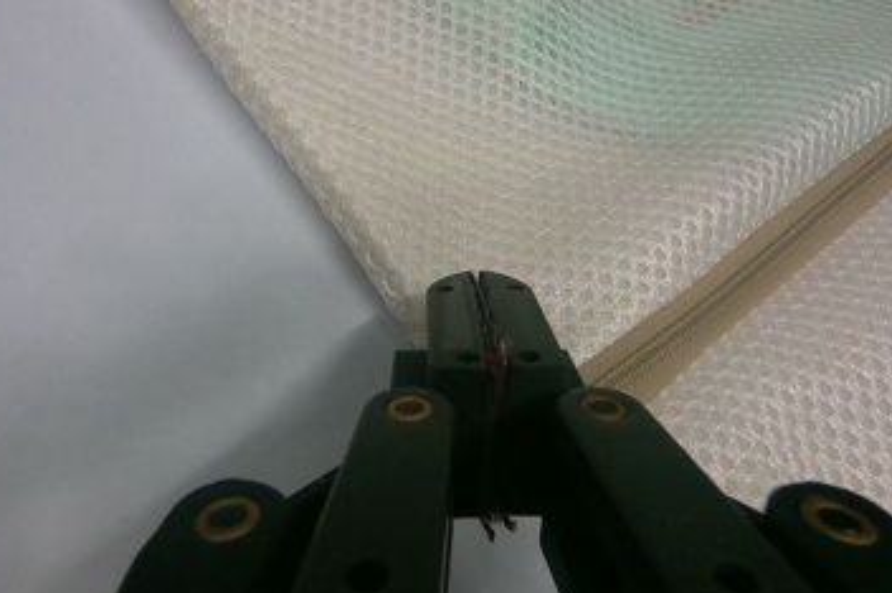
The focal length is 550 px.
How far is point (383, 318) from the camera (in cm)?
11.5
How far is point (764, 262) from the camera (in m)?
0.125
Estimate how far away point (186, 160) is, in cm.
12.2
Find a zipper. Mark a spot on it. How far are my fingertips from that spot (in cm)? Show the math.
Where the fingertips would meet: at (470, 340), depth ≈ 11.4 cm
Zipper: at (774, 254), depth ≈ 12.8 cm
Ahead = object depth - fingertip depth = 12.8 - 11.4 = 1.4 cm
Right of the fingertips ≈ 7.2 cm
Down from the fingertips ≈ -1.9 cm
Distance = sqrt(ahead^2 + right^2 + down^2) = sqrt(1.4^2 + 7.2^2 + (-1.9)^2) = 7.6 cm
